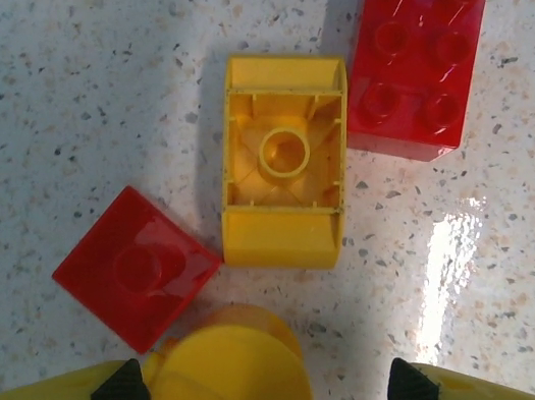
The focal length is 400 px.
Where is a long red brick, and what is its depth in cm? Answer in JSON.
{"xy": [416, 70], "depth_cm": 10.4}
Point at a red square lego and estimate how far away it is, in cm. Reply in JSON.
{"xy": [137, 269], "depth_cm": 10.4}
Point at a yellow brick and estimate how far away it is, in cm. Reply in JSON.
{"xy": [284, 162], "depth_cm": 10.7}
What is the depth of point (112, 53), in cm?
12.5
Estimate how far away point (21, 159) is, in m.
0.126
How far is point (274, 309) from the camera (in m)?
0.125
